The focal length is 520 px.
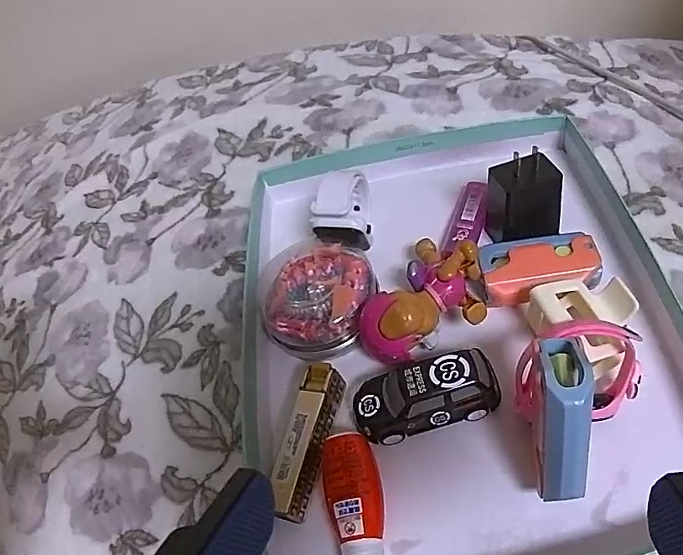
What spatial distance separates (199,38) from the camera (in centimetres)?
58.6

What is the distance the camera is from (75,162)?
54.5cm

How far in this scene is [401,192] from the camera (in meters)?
0.364

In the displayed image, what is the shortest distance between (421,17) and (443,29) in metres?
0.029

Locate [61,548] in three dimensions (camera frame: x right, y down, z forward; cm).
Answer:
(-18.7, 15.8, 25.8)

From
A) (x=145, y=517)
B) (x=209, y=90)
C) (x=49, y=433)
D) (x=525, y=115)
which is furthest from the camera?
(x=209, y=90)

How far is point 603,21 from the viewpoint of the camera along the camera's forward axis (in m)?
0.477

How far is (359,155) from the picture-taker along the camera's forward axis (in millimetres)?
366

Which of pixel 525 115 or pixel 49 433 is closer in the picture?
pixel 49 433

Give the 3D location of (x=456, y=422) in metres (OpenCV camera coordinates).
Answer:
(0.056, 0.072, 0.247)

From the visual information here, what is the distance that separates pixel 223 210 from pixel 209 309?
97 millimetres

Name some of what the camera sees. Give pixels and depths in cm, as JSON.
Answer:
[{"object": "teal-rimmed white tray", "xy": [627, 533], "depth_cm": 19.0}, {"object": "black charger", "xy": [522, 201], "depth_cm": 27.8}, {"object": "gold harmonica", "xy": [306, 440], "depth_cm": 24.1}, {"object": "black toy car", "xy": [427, 398], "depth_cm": 23.2}, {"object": "blue case", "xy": [564, 436], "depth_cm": 17.5}, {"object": "orange bottle", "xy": [352, 507], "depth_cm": 21.5}]

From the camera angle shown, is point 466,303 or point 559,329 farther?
point 466,303

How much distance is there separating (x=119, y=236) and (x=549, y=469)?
1.266 feet

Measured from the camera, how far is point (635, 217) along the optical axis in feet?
1.007

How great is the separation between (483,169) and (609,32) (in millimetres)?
305

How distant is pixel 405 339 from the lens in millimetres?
253

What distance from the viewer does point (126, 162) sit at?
1.619 ft
